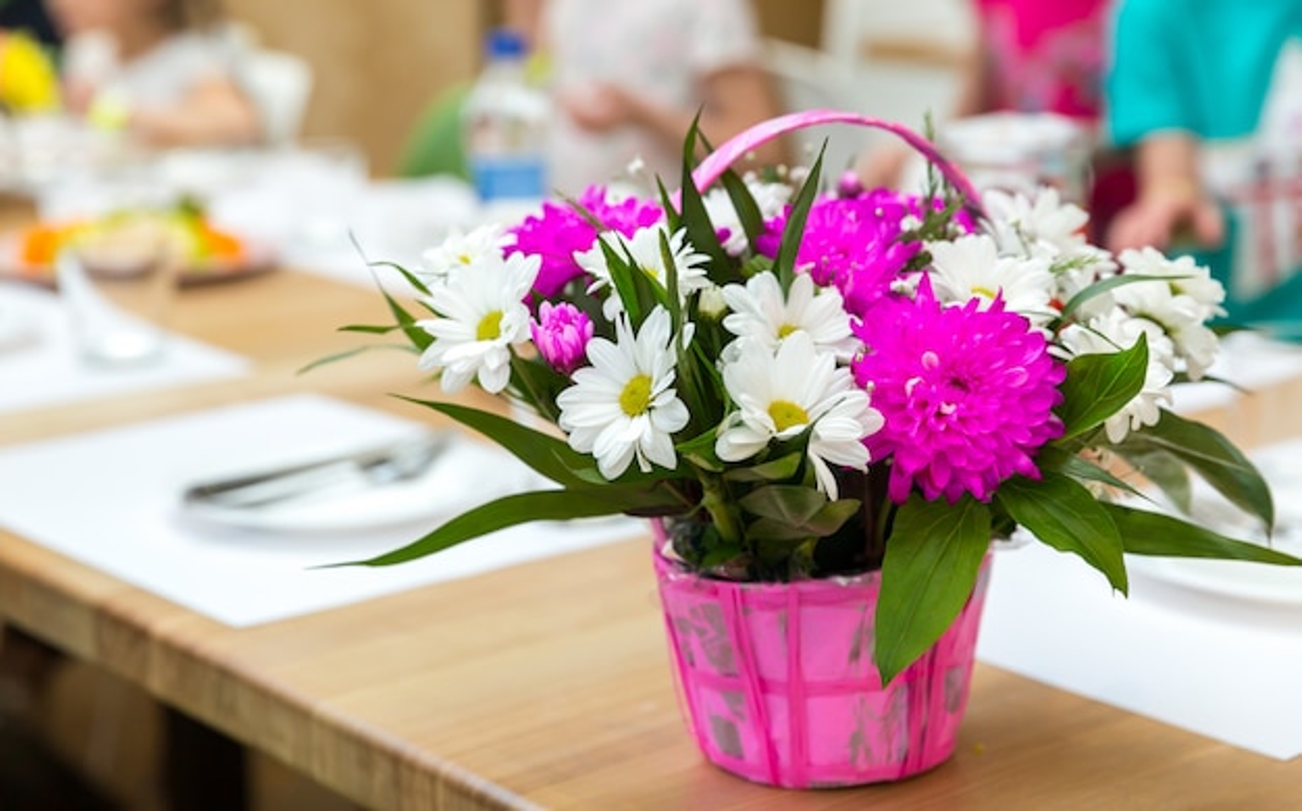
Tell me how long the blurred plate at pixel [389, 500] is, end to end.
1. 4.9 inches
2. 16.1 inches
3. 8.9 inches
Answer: 3. 8.9 inches
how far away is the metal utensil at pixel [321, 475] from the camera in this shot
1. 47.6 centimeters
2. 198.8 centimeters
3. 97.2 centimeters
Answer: 2. 198.8 centimeters
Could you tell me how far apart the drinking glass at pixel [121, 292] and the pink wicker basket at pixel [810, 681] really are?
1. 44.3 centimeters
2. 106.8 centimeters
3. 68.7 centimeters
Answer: 2. 106.8 centimeters
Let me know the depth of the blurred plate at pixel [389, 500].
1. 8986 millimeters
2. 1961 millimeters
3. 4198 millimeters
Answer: 2. 1961 millimeters
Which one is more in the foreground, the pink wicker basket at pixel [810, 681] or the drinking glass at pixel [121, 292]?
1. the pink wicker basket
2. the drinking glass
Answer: 1. the pink wicker basket
